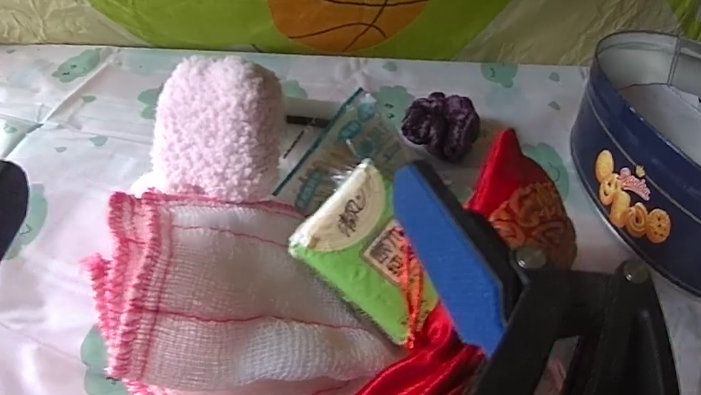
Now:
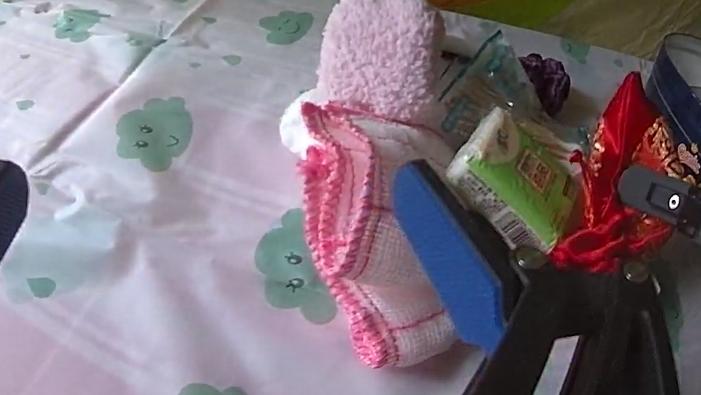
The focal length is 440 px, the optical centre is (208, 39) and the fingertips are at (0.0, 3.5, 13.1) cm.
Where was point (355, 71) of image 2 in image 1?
[181, 153]
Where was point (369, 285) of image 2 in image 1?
[164, 387]
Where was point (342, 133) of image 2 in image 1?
[143, 225]
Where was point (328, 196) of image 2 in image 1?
[110, 295]
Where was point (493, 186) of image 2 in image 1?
[329, 277]
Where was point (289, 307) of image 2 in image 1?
out of view
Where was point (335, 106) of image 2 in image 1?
[155, 192]
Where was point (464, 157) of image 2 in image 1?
[293, 242]
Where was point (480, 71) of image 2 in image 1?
[337, 137]
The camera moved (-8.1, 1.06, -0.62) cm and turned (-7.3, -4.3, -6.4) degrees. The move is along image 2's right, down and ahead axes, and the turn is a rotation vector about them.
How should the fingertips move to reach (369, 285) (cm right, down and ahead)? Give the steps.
In image 1: (164, 387)
Lens distortion: too large to triangulate
Estimated depth ≈ 14.2 cm
Right of the camera ≈ 6.2 cm
Down from the camera ≈ 9.5 cm
From the fingertips = (right, down, depth) - fingertips = (6.2, 9.5, 14.2) - (0.0, 3.5, 13.1) = (6.2, 6.0, 1.1) cm
Would the fingertips close on that exact spot? no
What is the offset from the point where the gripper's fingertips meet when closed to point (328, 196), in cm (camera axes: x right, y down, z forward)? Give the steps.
In image 1: (110, 295)
Lens distortion: too large to triangulate
Estimated depth ≈ 15.8 cm
Right of the camera ≈ 4.7 cm
Down from the camera ≈ 6.1 cm
From the fingertips = (right, down, depth) - fingertips = (4.7, 6.1, 15.8) - (0.0, 3.5, 13.1) = (4.7, 2.6, 2.7) cm
Would the fingertips close on that exact spot? no
